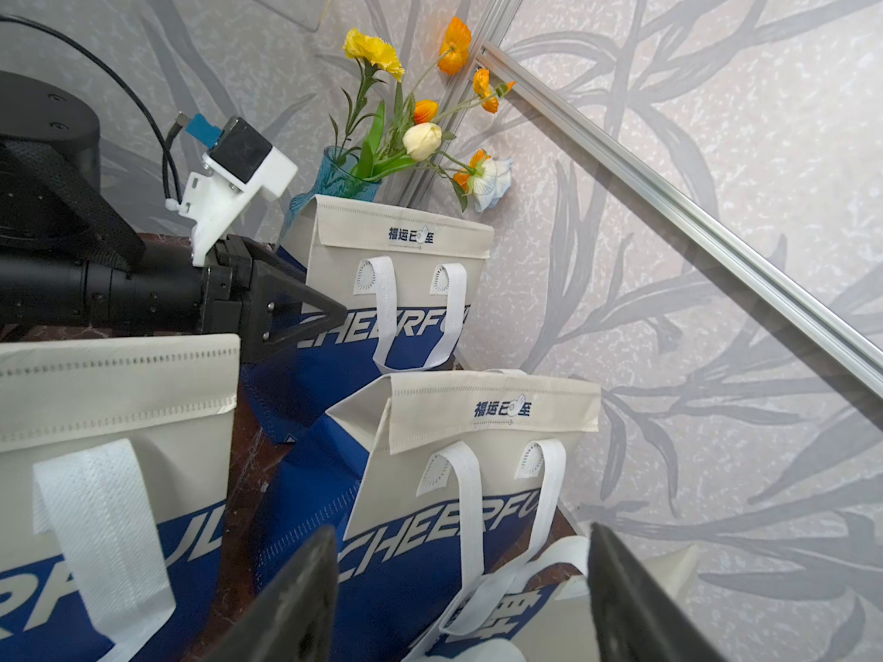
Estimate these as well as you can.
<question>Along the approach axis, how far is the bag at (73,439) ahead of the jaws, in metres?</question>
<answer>0.045 m</answer>
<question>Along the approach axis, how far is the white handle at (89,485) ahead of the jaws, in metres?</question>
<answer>0.035 m</answer>
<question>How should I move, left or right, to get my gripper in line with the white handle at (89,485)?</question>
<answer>left</answer>
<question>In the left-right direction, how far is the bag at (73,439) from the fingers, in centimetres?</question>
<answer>left: 14.1 cm</answer>
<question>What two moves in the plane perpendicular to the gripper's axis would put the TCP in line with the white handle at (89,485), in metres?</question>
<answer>left: 0.131 m, down: 0.023 m</answer>
